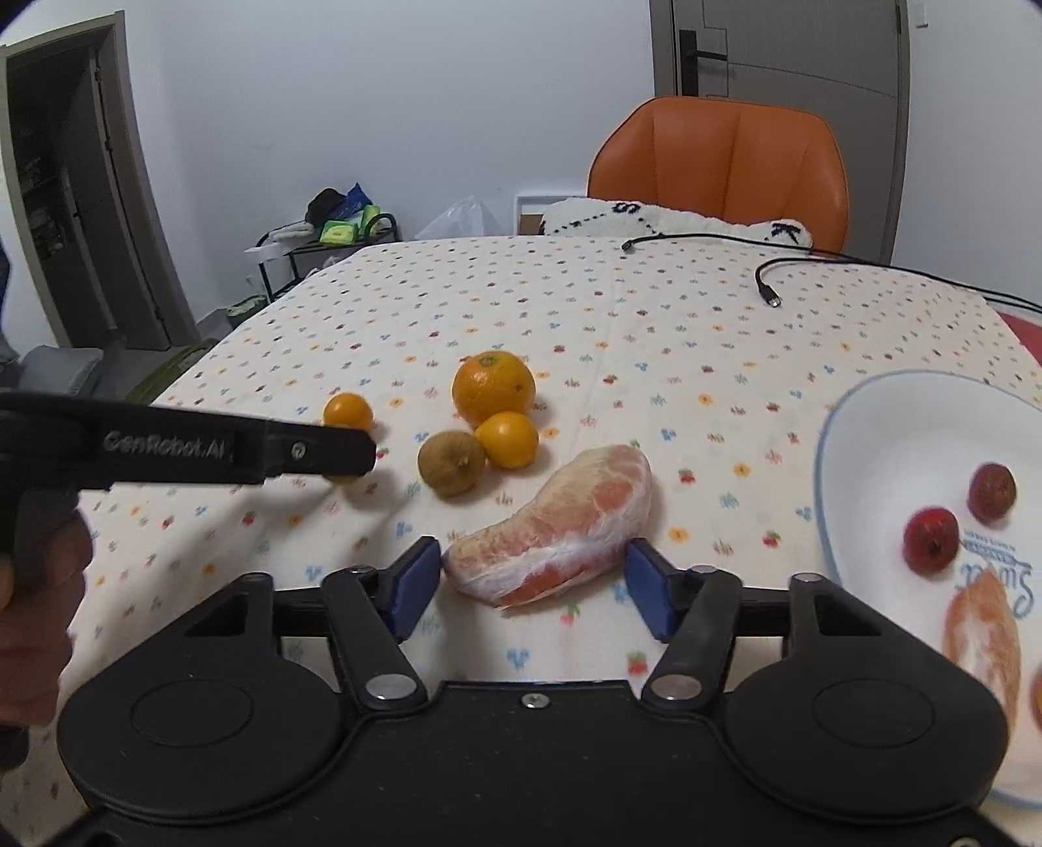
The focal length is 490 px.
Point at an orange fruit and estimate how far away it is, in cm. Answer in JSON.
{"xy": [493, 380], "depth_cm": 21.7}
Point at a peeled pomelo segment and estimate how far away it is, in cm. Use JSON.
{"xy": [570, 533], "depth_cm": 13.5}
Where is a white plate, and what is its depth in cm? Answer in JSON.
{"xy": [902, 445], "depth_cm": 17.2}
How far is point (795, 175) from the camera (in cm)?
64.1
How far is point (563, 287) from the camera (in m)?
0.366
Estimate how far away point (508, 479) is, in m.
0.207
